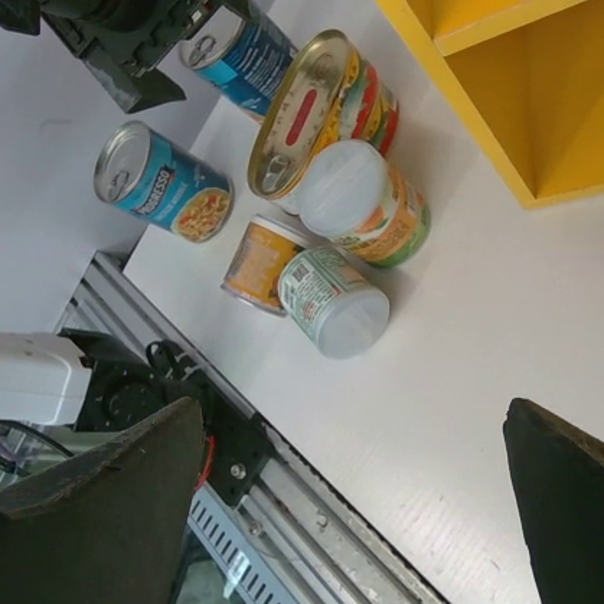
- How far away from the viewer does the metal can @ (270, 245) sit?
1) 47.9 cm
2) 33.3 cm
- 1
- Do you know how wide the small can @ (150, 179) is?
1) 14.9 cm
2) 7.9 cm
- 2
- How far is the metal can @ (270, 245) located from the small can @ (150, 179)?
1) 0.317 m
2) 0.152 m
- 2
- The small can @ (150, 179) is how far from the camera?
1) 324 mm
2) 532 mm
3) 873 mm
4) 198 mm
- 2
